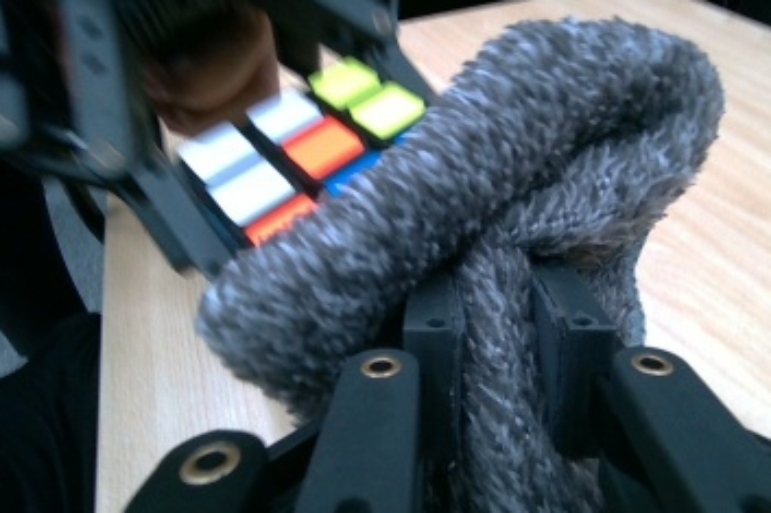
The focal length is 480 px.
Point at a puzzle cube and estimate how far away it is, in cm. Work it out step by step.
Position in the image: (302, 147)
Opposite edges: (209, 202), (398, 84)
Apparent span = sqrt((398 - 209)**2 + (202 - 84)**2) = 223 px
Actual span ~ 5.5 cm
Distance = focal length * actual span / apparent span = 480 * 5.5 / 223 = 11.8 cm
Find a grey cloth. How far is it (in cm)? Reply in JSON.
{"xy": [499, 166], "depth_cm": 8.1}
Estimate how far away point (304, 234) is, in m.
0.07
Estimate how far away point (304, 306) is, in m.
0.07
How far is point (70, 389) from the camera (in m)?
0.28
